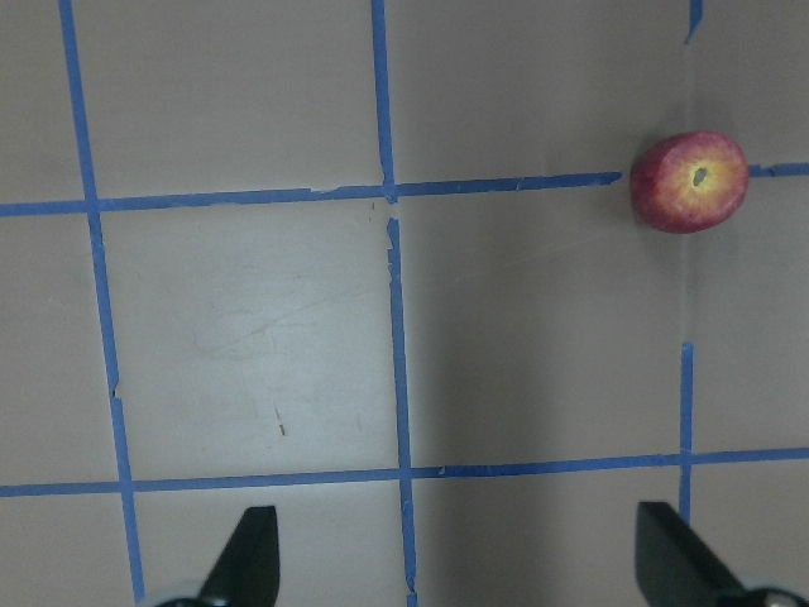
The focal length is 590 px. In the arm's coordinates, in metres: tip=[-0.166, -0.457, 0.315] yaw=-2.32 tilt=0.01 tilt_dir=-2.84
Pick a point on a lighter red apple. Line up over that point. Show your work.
Lighter red apple: pixel (689, 180)
Spot straight below the gripper: (421, 328)
Offset right in the picture ≈ 0.185 m
Offset up in the picture ≈ 0.111 m
Picture right, in the arm's axes = (cos(yaw), sin(yaw)) = (cos(-2.32), sin(-2.32)) = (-0.681, -0.732)
Picture up, in the arm's axes = (-sin(yaw), cos(yaw)) = (0.732, -0.681)
Move = offset right · picture right + offset up · picture up = 0.185 · (-0.681, -0.732) + 0.111 · (0.732, -0.681) = (-0.045, -0.211) m
New position = tip + move = (-0.166, -0.457) + (-0.045, -0.211) = (-0.211, -0.668) m
Distance to move = √((-0.045)² + (-0.211)²) = 0.216 m
Lined up before the move (within 0.02 m)? 0.216 ≥ 0.02, so no
